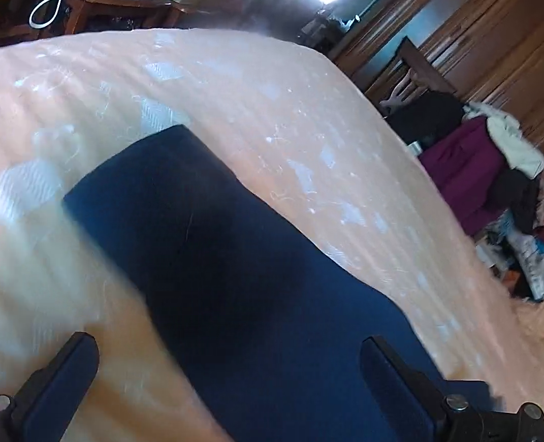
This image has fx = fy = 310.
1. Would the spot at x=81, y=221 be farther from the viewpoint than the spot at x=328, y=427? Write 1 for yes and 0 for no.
0
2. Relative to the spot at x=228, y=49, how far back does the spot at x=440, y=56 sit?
1230 millimeters
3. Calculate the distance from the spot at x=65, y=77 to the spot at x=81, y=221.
111 millimeters
